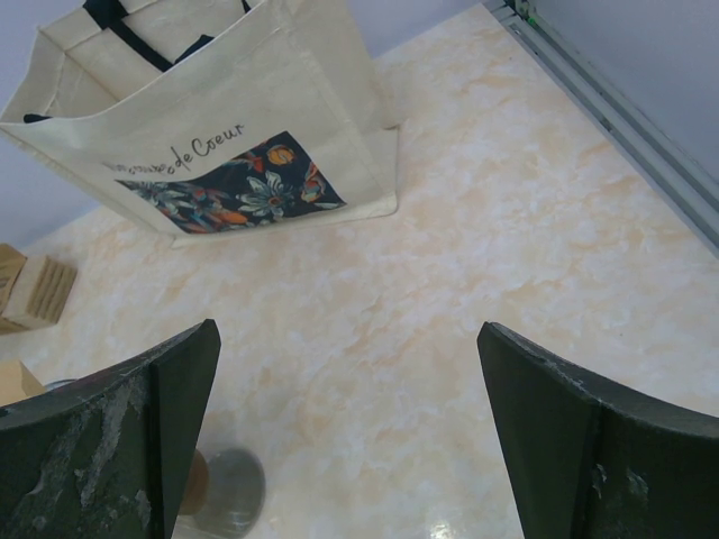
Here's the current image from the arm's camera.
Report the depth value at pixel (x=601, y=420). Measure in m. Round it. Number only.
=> 0.08
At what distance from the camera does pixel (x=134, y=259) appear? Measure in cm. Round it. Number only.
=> 65
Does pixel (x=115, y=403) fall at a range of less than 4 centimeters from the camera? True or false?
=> False.
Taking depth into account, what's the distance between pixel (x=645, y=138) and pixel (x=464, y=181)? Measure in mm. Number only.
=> 184
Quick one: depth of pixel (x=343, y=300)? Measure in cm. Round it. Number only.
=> 48
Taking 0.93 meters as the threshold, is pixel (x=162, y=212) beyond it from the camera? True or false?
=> False.
